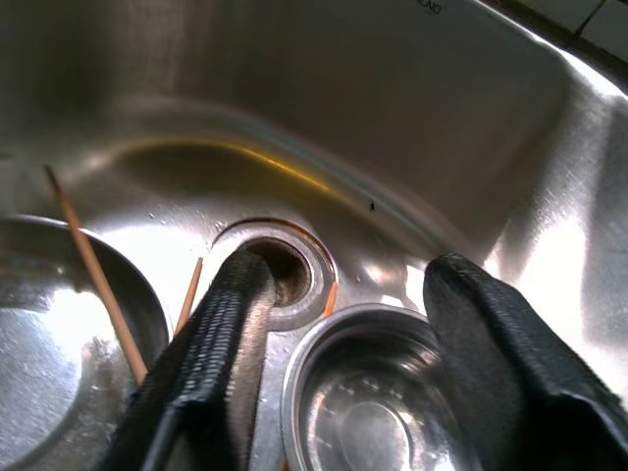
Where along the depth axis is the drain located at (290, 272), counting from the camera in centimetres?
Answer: About 34.5 centimetres.
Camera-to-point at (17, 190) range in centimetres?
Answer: About 27.1 centimetres.
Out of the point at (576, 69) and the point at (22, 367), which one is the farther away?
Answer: The point at (576, 69).
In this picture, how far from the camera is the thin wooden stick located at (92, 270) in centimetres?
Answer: About 24.7 centimetres.
